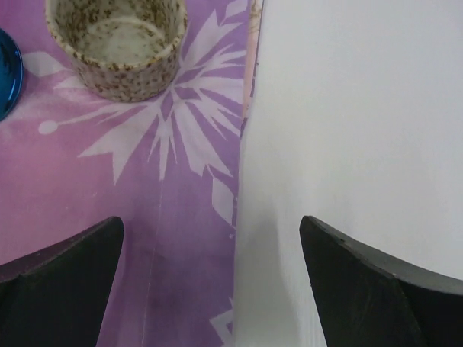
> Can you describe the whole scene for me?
A purple cloth with a pale floral or leaf pattern covers the left part of a plain white surface. A speckled, cup-like container stands on the cloth near the top, and part of a shiny blue object shows at the left edge. Two dark gripper fingers reach in from the bottom, with nothing held between them.
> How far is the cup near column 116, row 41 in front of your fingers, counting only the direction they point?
The approach depth from the fingertips to the cup near column 116, row 41 is about 110mm.
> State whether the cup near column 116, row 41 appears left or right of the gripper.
In the photo, the cup near column 116, row 41 is found to the left of the gripper.
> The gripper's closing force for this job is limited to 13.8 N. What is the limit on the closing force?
The closing force is limited to 13.8 N.
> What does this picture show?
It shows an open gripper above a white surface and a patterned purple cloth, with a speckled cup-like container and part of a blue object on the cloth.
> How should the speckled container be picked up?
Grip it gently by its sides or rim and keep it upright, as it may be breakable.
